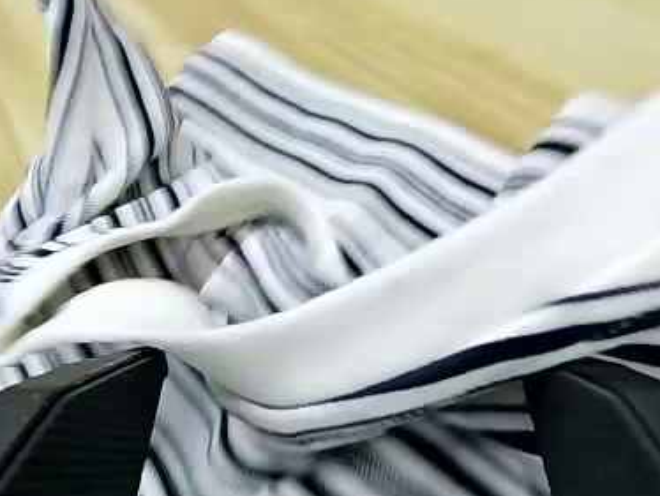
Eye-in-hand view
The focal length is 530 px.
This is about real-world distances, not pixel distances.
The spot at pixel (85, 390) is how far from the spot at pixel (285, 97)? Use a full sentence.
The real-world distance between the spot at pixel (285, 97) and the spot at pixel (85, 390) is approximately 5.8 inches.

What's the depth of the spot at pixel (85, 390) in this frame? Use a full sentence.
The scene depth at the spot at pixel (85, 390) is 2.8 inches.

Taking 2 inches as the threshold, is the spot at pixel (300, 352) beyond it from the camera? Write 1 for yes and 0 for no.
1

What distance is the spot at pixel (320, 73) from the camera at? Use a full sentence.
In camera coordinates, the spot at pixel (320, 73) has a depth of 8.0 inches.

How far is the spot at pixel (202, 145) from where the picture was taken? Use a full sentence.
Relative to the camera, the spot at pixel (202, 145) sits at a depth of 7.6 inches.

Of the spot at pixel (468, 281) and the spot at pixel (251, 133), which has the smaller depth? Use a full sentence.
In the depth comparison of the spot at pixel (468, 281) and the spot at pixel (251, 133), the closer one is the spot at pixel (468, 281).

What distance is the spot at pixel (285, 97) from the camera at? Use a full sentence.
The spot at pixel (285, 97) appears at a camera distance of 7.8 inches.

